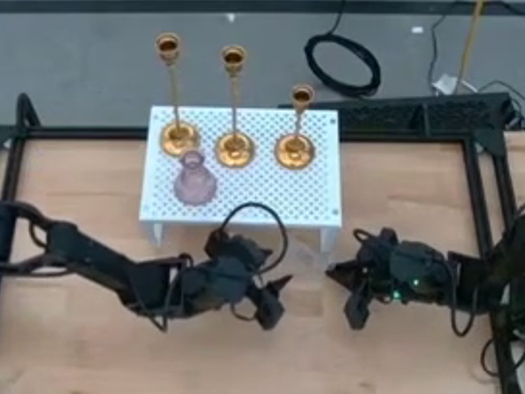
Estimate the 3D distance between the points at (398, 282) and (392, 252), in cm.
5.0
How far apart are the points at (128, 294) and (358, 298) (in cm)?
35.2
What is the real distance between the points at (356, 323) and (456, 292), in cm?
15.8
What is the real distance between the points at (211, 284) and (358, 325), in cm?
26.7
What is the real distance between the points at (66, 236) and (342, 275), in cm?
47.5
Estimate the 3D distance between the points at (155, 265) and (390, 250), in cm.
36.8
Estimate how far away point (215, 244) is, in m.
1.002
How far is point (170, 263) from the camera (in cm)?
90.0
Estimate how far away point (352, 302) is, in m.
0.947
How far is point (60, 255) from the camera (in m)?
0.731
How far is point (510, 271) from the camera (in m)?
0.810
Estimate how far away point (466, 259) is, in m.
0.909
